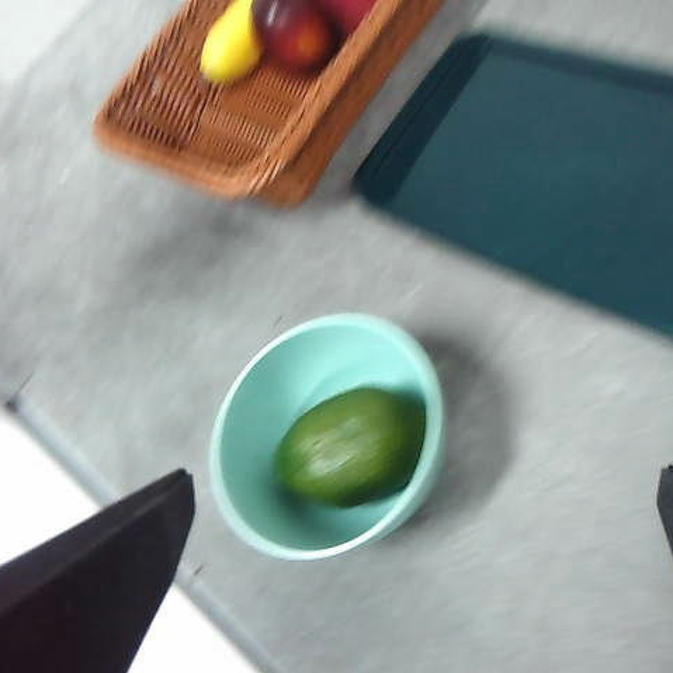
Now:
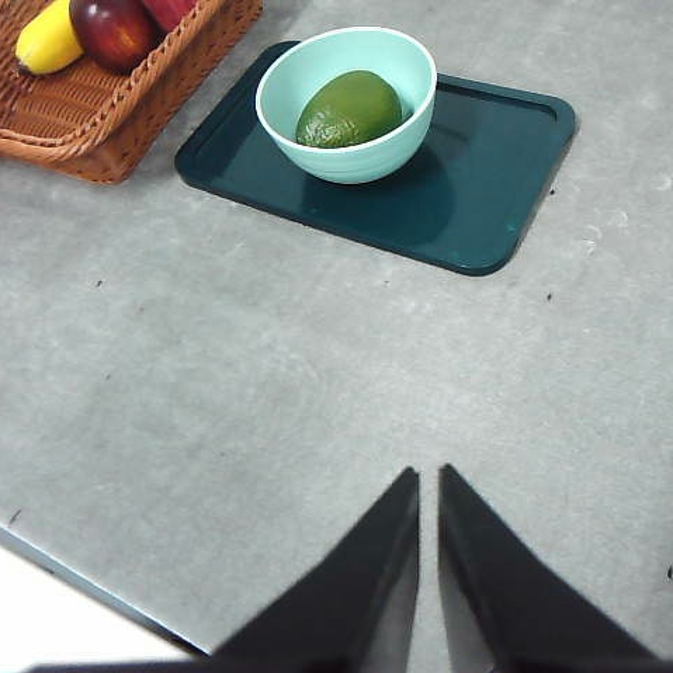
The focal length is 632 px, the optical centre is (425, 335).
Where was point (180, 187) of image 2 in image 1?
[358, 213]
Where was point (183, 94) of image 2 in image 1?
[364, 103]
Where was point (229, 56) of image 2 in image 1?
[411, 53]
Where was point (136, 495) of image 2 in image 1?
[303, 577]
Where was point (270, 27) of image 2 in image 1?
[457, 13]
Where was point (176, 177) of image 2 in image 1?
[354, 200]
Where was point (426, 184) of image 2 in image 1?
[640, 223]
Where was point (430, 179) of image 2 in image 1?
[646, 215]
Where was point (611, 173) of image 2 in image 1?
out of view
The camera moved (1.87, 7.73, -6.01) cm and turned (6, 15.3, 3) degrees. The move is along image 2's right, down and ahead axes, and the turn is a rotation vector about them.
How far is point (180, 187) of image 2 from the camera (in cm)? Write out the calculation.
In image 1: (358, 213)
Lens distortion: small
Corrected for the turn = (358, 213) rotated by (-6, -15.3, -3) degrees = (175, 283)
Disparity in y = 283 − 187 = 96 px
Pixels from centre = 283 − 335 = -52 px
Depth = (focal length × move down − pixels from centre × move ahead) ÷ disparity = (632 × 7.73 − (-52) × (-6.01)) ÷ 96 = (4885.36 − 312.52) ÷ 96 = 4572.84 ÷ 96 = 47.6 cm
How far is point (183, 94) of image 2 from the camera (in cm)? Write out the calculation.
In image 1: (364, 103)
Lens distortion: small
Corrected for the turn = (364, 103) rotated by (-6, -15.3, -3) degrees = (179, 171)
Disparity in y = 171 − 94 = 77 px
Pixels from centre = 171 − 335 = -164 px
Depth = (focal length × move down − pixels from centre × move ahead) ÷ disparity = (632 × 7.73 − (-164) × (-6.01)) ÷ 77 = (4885.36 − 985.64) ÷ 77 = 3899.72 ÷ 77 = 50.6 cm
